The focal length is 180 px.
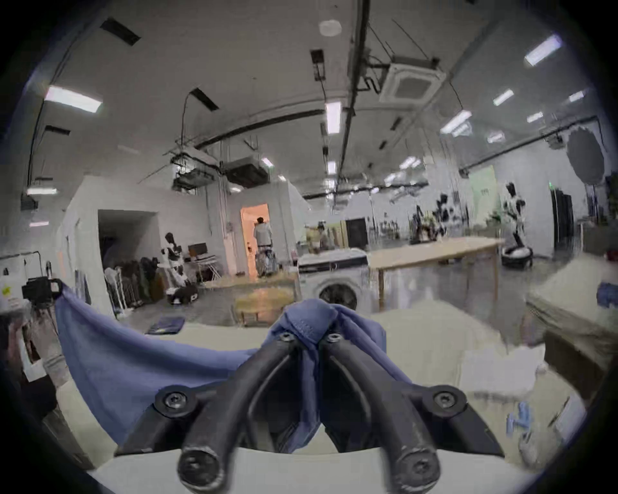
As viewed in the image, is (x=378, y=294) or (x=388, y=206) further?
(x=388, y=206)

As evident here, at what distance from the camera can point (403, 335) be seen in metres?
0.71

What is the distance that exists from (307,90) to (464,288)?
6.08m

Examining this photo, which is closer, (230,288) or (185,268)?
(230,288)

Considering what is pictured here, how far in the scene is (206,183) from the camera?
563.8cm

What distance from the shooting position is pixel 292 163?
28.525ft

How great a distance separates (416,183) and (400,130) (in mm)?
2582

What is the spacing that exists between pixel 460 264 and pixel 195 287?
5.90 meters

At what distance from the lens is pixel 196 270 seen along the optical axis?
5.07m

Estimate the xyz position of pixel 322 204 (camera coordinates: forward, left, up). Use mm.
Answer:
(8666, -631, 2087)

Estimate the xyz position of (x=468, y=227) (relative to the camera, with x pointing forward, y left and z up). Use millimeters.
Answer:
(3543, -4114, 510)

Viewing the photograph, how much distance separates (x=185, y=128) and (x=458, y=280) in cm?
840.2

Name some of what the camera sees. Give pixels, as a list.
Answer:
- shirt (134, 354)

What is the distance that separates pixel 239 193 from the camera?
6561mm

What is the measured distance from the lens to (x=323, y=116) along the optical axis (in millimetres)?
5613

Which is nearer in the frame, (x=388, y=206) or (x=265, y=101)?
(x=265, y=101)

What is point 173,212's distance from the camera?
4.59 meters

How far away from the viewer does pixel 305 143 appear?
745.5cm
